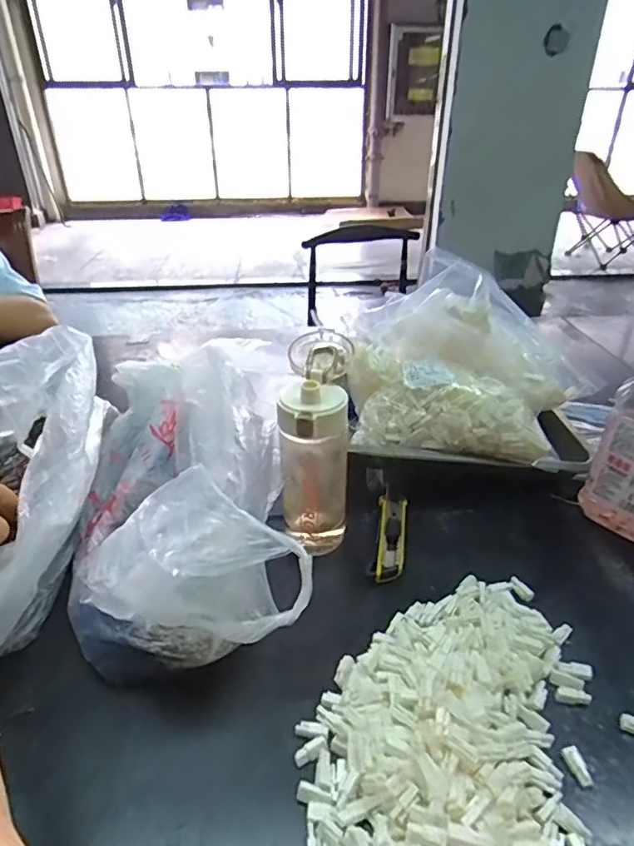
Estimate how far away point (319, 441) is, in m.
0.53
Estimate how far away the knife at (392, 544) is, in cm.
57.0
